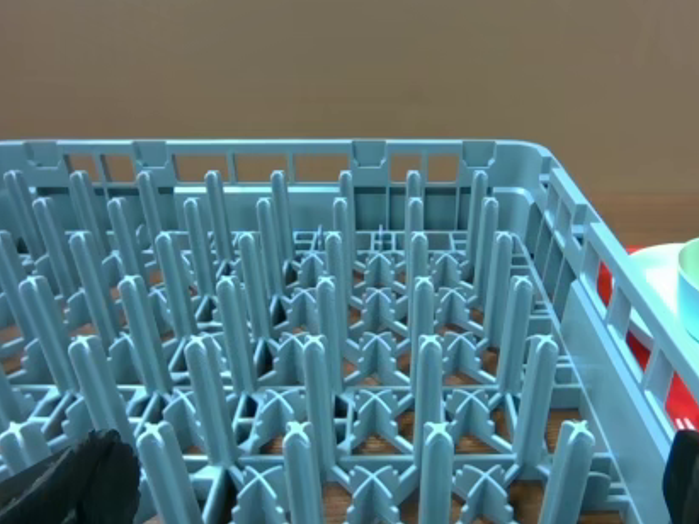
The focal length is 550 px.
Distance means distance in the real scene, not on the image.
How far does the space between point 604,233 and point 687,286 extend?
0.093 m

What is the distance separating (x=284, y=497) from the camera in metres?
0.274

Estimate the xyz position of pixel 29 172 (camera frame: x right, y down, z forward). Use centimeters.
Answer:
(-28.8, -8.1, 52.6)

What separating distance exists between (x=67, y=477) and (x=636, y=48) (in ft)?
2.006

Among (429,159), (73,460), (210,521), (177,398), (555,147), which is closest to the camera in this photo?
(73,460)

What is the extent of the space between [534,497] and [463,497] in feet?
0.126

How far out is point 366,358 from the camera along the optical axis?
345mm

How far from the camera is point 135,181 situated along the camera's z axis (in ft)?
1.708

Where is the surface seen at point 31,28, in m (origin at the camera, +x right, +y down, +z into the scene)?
(-0.314, -0.233, 0.576)

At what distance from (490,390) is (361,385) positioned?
7.9 centimetres

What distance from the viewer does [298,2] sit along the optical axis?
54.2 centimetres

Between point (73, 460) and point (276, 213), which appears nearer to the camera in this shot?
point (73, 460)

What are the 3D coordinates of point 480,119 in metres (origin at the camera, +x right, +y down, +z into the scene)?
(0.141, -0.153, 0.582)

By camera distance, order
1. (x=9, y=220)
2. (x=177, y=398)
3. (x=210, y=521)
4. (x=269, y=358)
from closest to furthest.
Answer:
(x=210, y=521) < (x=177, y=398) < (x=269, y=358) < (x=9, y=220)

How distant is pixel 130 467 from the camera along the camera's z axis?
0.098 meters

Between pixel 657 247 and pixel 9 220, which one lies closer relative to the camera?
pixel 657 247

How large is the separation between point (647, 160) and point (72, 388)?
23.04 inches

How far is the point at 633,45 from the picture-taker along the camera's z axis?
53.0cm

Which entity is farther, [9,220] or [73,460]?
[9,220]

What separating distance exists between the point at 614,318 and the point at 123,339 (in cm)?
29.6

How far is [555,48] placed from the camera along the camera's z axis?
539 millimetres

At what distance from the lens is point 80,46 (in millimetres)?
581

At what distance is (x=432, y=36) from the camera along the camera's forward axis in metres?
0.545
